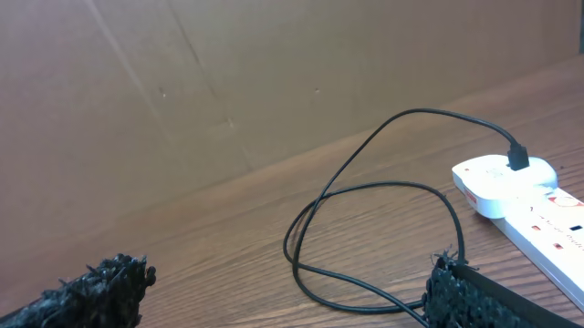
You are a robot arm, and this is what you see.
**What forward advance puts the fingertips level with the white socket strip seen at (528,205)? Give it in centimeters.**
about 15.7 cm

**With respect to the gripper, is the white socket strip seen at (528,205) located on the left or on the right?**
right

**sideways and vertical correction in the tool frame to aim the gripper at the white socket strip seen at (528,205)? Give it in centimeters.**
right 21.7 cm, down 7.5 cm

